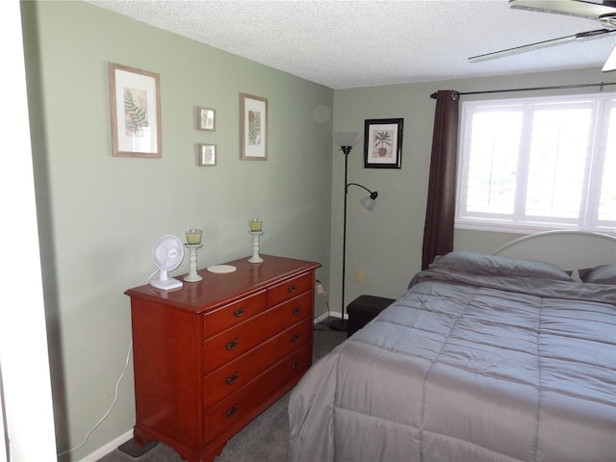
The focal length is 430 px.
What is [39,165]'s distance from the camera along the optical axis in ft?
6.45

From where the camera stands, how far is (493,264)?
333 cm

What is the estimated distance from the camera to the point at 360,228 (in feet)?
14.5

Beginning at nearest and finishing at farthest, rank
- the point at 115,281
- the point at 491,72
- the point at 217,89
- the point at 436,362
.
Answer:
the point at 436,362 < the point at 115,281 < the point at 217,89 < the point at 491,72

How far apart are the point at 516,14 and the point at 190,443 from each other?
9.28 feet

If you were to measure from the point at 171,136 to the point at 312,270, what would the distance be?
51.2 inches

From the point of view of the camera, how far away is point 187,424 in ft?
7.31

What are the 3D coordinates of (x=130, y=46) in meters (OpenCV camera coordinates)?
(-0.97, -1.01, 2.34)

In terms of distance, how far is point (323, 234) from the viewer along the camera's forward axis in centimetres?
446

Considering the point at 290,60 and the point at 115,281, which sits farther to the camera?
the point at 290,60

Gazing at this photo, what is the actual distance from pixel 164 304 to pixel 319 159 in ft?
8.14

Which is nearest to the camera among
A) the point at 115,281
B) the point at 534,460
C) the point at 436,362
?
the point at 534,460

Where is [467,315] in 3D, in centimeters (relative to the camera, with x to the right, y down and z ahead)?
(95, 50, 255)

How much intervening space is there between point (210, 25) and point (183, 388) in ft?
6.62

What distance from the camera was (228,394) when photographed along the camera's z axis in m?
2.36

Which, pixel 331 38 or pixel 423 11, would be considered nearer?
pixel 423 11

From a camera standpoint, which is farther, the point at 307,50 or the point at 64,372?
the point at 307,50

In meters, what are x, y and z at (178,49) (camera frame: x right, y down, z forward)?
(-0.79, -1.11, 2.62)

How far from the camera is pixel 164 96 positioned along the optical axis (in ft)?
8.36

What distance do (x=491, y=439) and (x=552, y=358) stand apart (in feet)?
1.94

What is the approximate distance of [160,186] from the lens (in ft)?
8.49

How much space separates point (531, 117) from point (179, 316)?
3.25 meters

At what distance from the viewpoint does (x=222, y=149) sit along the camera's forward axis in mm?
3041
